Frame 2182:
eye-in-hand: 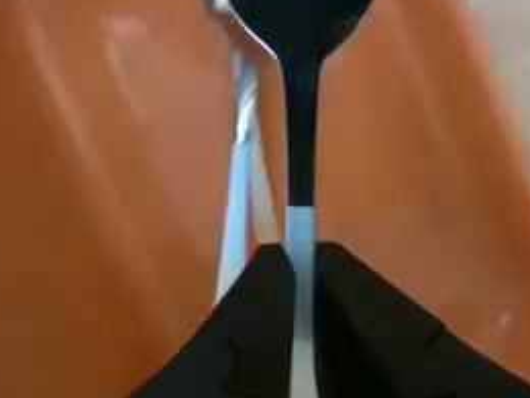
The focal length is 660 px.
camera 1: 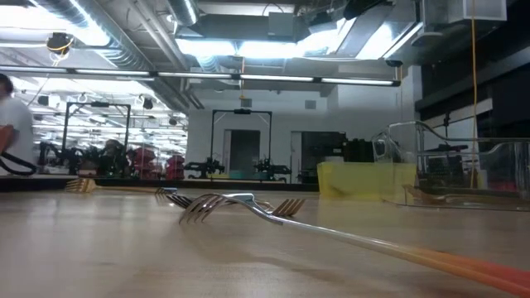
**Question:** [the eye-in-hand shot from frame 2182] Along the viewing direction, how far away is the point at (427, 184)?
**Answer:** Roughly 20.7 cm

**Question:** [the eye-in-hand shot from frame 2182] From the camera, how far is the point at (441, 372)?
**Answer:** Roughly 6.6 cm

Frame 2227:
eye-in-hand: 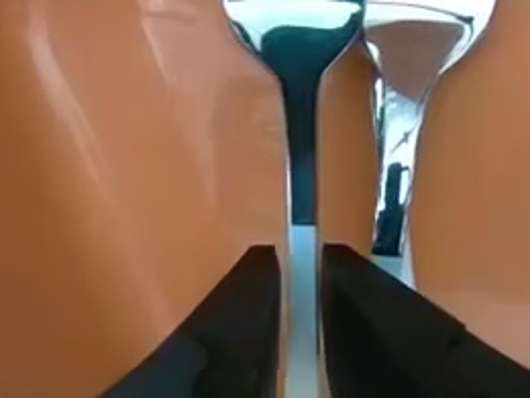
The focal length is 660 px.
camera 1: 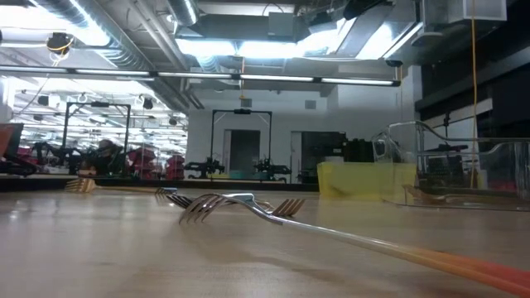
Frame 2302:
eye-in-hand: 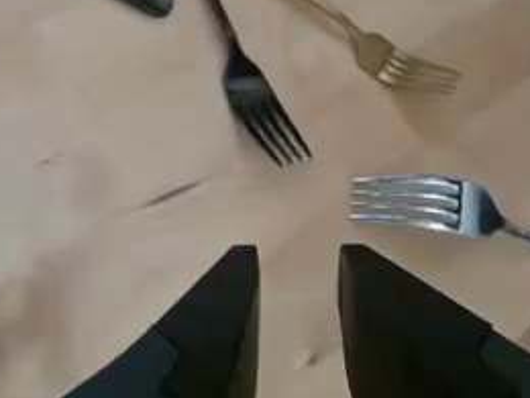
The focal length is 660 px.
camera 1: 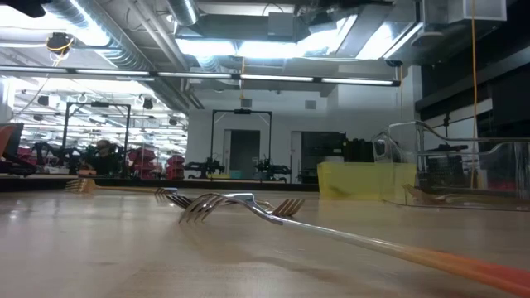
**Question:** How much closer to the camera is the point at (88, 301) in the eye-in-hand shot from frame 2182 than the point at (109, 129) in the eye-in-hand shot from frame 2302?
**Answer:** 7.0 cm

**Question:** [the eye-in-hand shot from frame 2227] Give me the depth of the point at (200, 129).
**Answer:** Roughly 13.5 cm

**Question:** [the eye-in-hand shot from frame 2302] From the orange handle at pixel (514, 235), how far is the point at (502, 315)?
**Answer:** Roughly 3.8 cm

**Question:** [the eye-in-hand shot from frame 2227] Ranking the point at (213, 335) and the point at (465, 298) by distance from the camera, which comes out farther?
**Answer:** The point at (465, 298)

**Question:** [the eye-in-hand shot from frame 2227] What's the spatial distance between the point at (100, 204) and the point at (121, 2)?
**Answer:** Roughly 4.3 cm

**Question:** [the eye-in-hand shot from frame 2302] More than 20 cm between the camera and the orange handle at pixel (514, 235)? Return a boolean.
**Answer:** True

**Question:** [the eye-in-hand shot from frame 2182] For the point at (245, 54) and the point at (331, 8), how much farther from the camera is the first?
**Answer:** Roughly 11.4 cm

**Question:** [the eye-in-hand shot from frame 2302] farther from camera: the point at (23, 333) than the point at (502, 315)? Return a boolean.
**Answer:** False

